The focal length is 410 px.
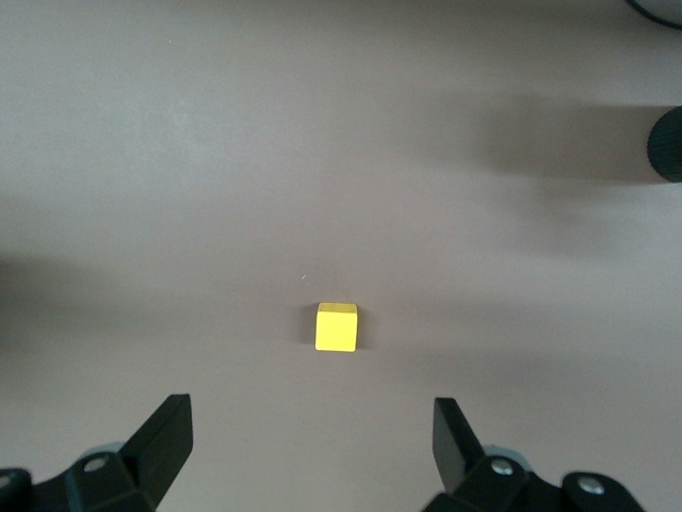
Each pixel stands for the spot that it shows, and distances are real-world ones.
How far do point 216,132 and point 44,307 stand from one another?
33.1 cm

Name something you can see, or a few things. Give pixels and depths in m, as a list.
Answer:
- block [336, 325]: 0.500 m

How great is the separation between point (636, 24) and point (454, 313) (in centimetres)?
41.8

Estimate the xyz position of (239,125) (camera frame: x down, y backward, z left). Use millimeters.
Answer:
(-166, -516, 131)

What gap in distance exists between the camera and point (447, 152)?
0.519 meters

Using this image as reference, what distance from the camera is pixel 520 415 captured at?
56.5cm

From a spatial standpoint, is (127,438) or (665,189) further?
(127,438)

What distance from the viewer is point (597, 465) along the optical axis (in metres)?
0.574

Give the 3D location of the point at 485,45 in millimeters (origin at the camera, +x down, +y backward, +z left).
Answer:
(-261, -503, -174)

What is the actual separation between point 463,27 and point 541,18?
9.6 cm

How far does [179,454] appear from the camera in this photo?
5.53 inches

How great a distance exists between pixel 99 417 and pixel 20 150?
36.9 centimetres

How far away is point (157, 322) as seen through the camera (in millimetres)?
550

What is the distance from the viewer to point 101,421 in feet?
1.867

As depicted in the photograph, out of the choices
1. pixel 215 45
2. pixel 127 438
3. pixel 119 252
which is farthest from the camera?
pixel 127 438

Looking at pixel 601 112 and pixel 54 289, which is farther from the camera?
pixel 54 289

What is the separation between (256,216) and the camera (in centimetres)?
53.1

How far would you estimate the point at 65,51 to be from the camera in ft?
1.659
